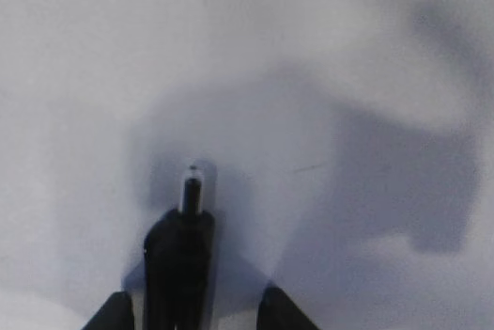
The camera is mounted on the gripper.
how to center the jaws on the pen at pixel column 177, row 246? left or right, up or down, how much
Answer: Left 0.003 m, up 0.024 m.
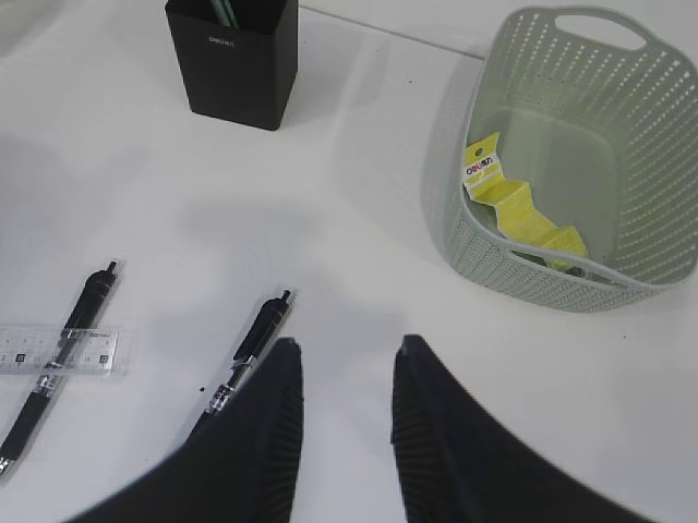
how to center the jaws on the pen holder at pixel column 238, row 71? left or right, up or down, how much
Answer: Left 0.071 m, up 0.025 m.
